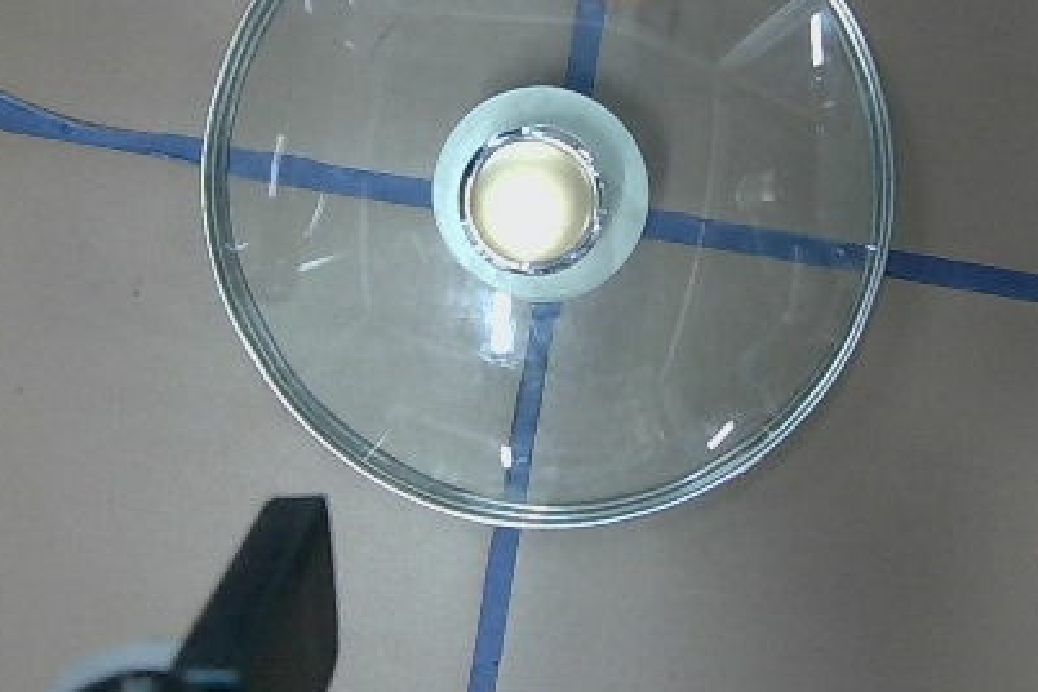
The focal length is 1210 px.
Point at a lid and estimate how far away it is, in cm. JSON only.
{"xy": [548, 151], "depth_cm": 35.7}
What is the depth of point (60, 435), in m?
0.437
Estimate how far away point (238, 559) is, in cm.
12.6
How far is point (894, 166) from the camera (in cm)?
41.6
